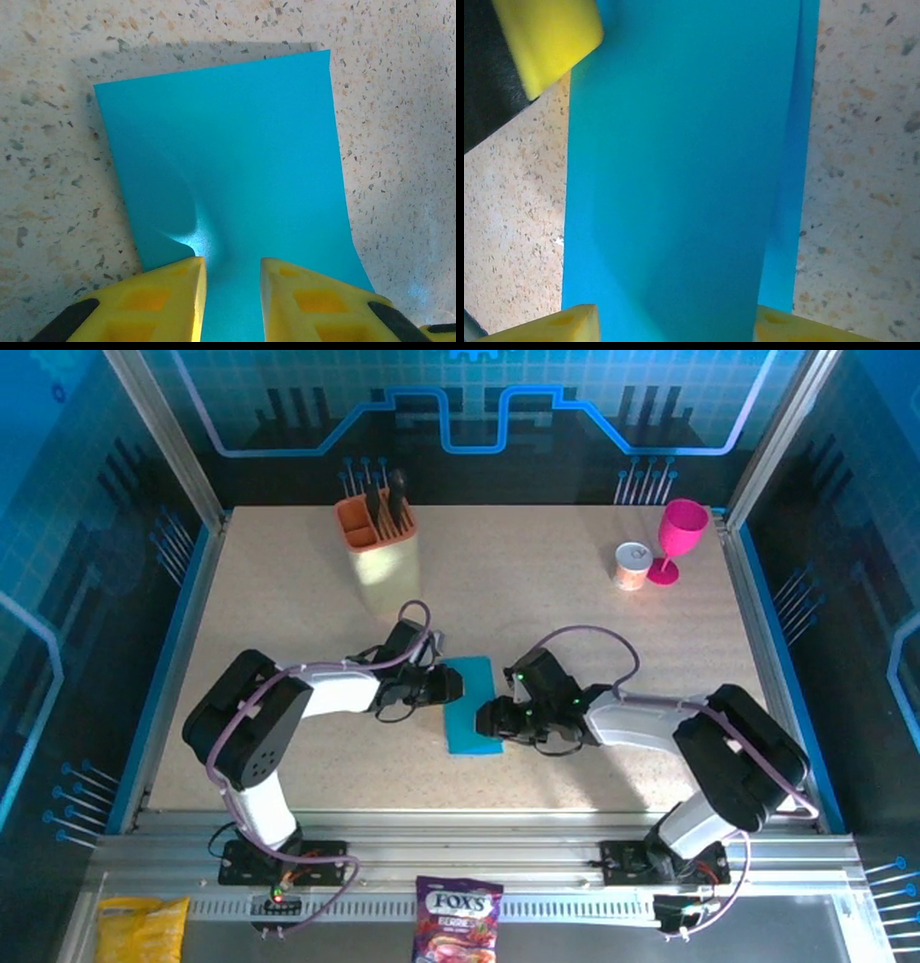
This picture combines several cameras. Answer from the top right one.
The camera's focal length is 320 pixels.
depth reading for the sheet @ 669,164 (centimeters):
10.9
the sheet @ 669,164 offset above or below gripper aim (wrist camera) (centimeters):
3.5 up
